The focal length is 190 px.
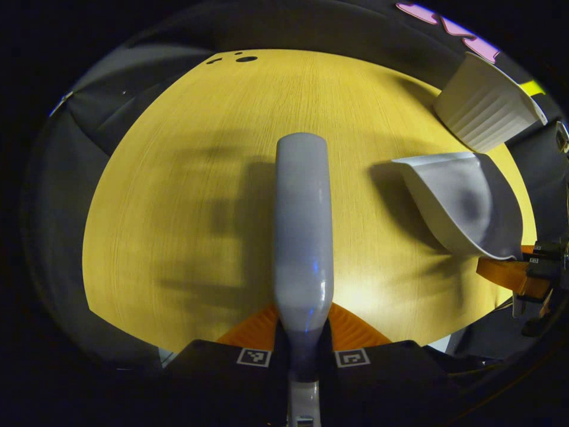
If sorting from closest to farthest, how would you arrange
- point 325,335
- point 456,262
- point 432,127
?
point 325,335 < point 456,262 < point 432,127

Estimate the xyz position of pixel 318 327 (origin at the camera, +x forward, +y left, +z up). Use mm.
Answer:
(90, -18, -74)

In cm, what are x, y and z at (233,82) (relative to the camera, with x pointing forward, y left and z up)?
(27.2, 10.6, 28.3)

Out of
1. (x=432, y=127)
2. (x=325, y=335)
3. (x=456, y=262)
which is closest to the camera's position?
(x=325, y=335)

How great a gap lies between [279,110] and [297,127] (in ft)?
0.163

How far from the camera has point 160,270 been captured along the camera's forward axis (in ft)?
0.581

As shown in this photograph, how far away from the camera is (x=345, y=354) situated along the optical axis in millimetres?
61

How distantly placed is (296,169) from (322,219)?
41mm

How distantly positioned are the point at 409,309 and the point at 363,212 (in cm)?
14.7

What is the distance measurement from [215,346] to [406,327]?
0.214 meters

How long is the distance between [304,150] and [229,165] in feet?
0.392

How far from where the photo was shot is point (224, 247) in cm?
18.5

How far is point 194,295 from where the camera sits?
171mm

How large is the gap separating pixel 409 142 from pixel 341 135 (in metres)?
0.118

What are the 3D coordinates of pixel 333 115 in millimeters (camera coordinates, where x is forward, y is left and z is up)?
(240, -68, 166)

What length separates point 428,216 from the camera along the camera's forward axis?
0.161 meters

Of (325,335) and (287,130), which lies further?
(287,130)

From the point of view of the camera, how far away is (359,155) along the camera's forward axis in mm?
217

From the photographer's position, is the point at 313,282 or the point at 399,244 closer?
the point at 313,282

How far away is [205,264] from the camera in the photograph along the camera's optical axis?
18.0 centimetres

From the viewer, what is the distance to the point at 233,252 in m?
0.184

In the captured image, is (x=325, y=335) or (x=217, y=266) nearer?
(x=325, y=335)

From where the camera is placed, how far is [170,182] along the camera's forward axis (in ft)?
0.685
